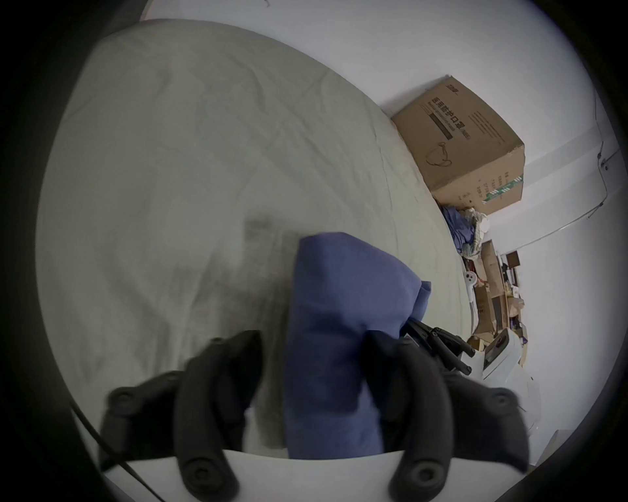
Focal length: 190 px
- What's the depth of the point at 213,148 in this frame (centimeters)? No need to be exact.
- 13 cm
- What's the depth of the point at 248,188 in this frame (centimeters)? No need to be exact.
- 14 cm
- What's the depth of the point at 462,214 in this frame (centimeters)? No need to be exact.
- 70 cm
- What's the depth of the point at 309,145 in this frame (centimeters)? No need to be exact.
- 22 cm
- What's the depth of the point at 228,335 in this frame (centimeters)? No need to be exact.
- 10 cm
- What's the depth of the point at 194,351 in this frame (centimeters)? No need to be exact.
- 8 cm
